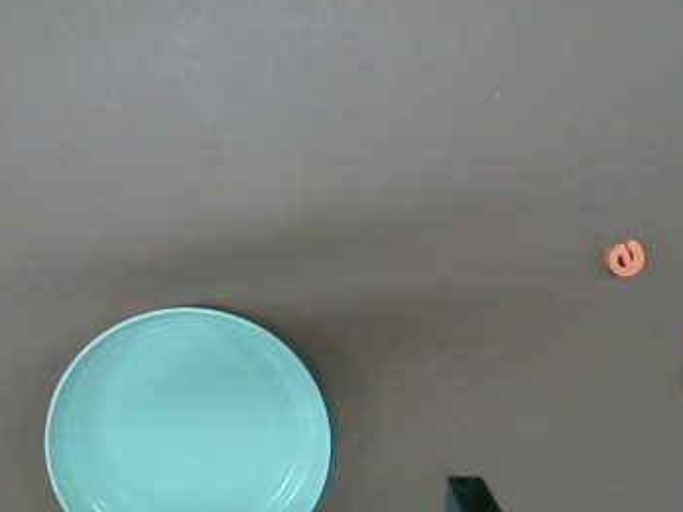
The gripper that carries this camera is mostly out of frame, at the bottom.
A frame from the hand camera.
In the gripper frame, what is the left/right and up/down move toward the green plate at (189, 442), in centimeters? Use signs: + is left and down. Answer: [4.8, 14.1]
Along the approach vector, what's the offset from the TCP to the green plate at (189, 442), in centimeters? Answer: 37.4
